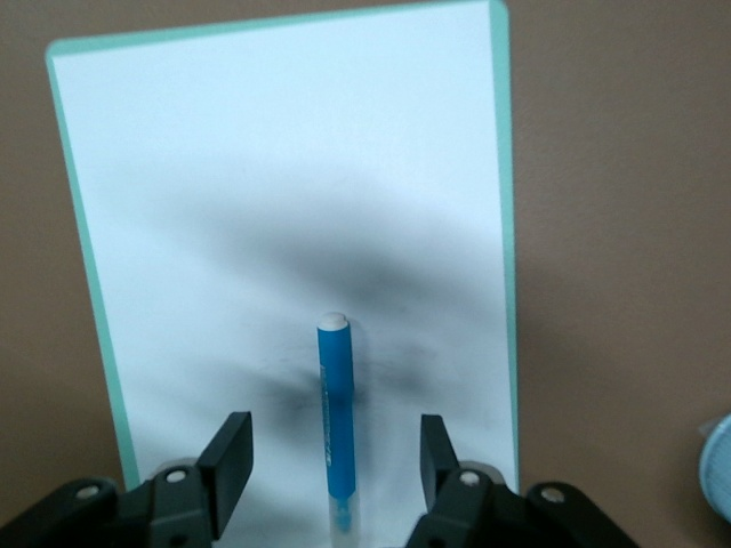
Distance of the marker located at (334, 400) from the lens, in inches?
It's roughly 8.6 inches from the lens.
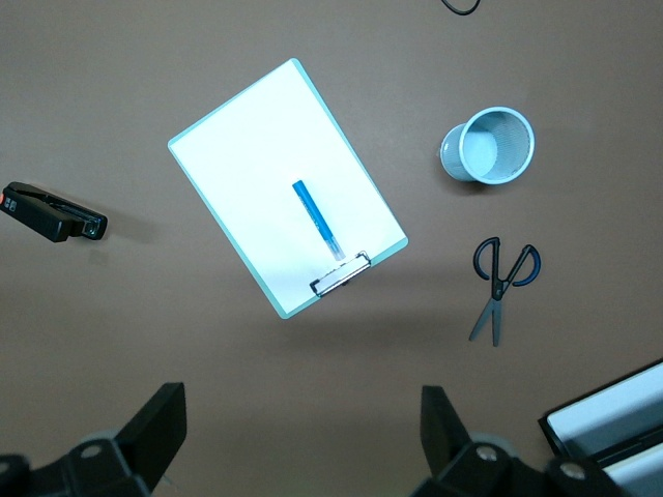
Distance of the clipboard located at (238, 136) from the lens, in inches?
It's roughly 22.4 inches from the lens.
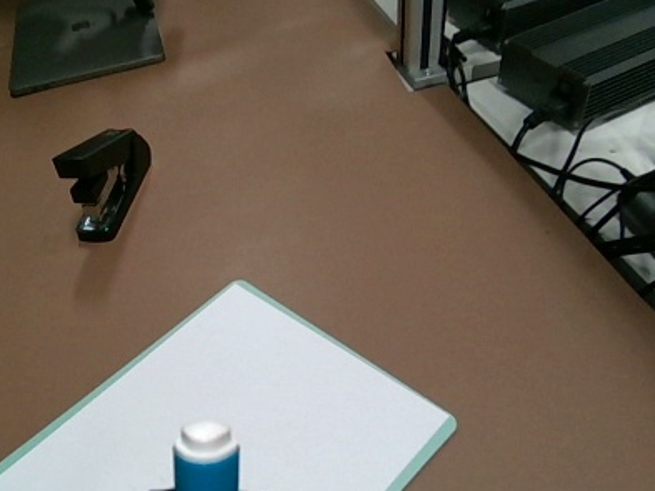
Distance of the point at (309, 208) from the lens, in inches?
It's roughly 24.3 inches from the lens.
